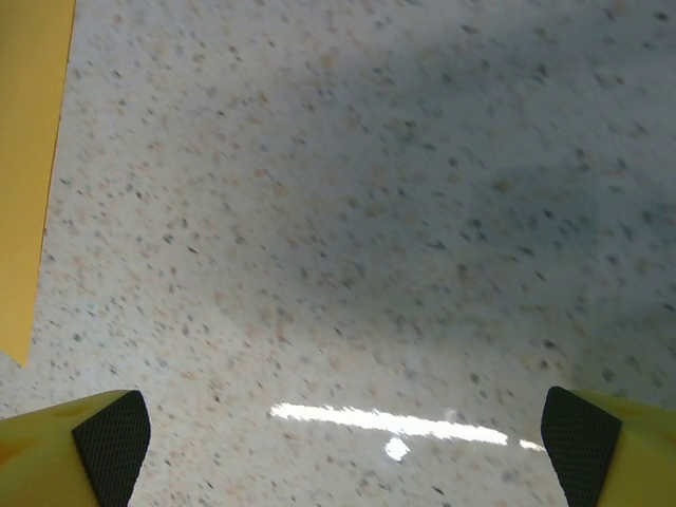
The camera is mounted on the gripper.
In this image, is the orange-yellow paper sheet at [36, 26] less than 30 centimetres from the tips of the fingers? Yep.
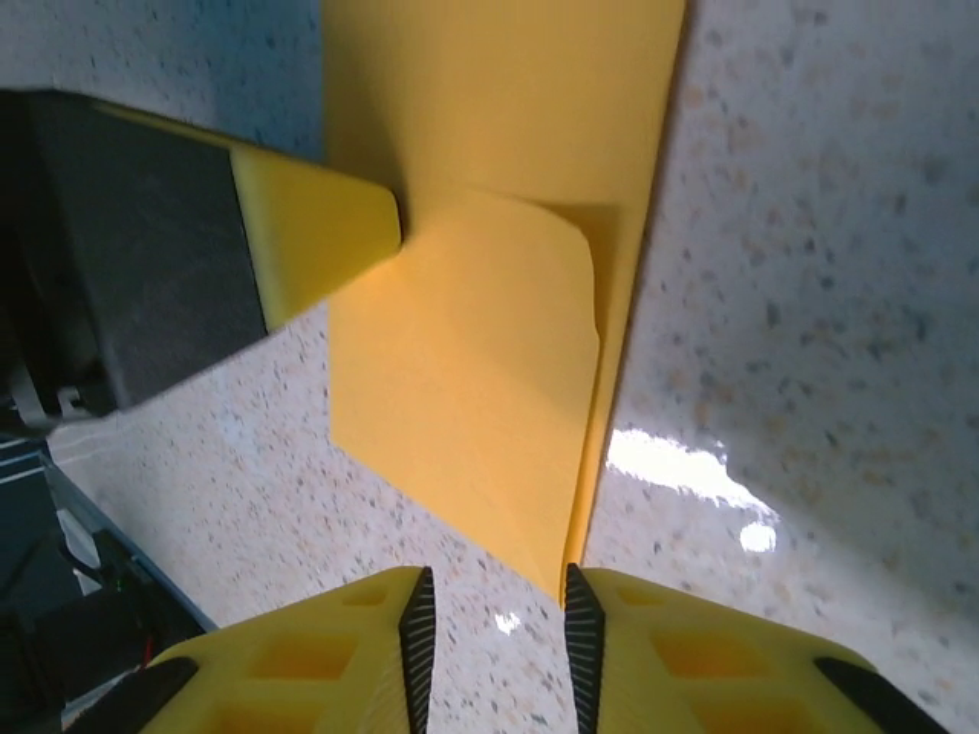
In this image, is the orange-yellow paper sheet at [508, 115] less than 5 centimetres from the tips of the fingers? Nope.
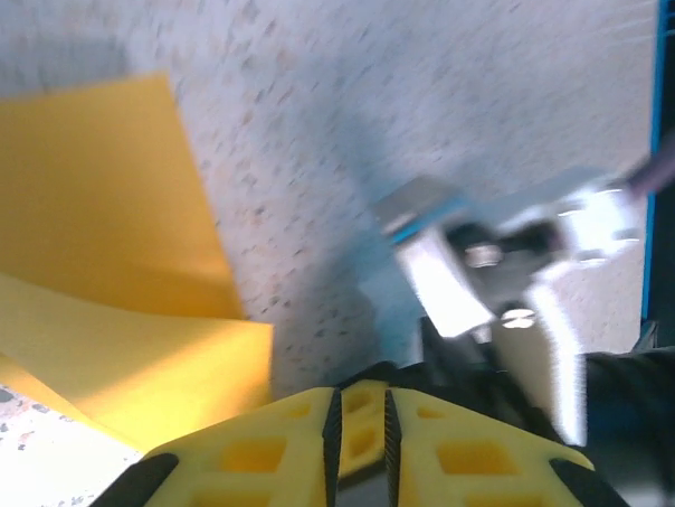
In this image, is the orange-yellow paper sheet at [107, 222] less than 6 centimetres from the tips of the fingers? Nope.
